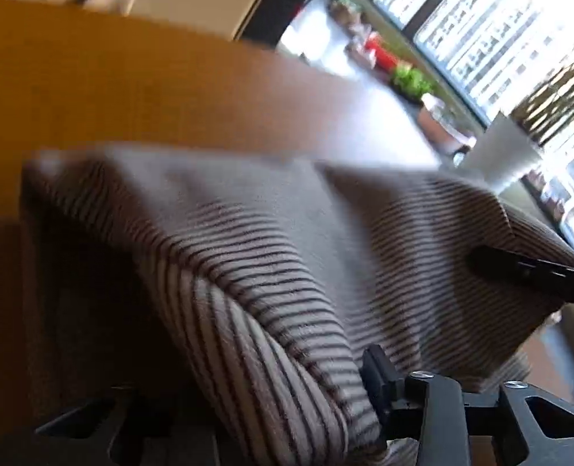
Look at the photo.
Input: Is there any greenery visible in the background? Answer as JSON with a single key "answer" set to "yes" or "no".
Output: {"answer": "yes"}
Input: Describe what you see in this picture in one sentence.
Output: A bunched-up grey striped cloth fills the foreground by my gripper, with a brown wooden surface behind it and blurry potted plants near a bright window.
Input: Give the depth of the wooden counter at (0, 104) relative to the camera.
Output: 8.4 in
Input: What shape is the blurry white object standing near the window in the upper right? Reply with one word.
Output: Cylindrical
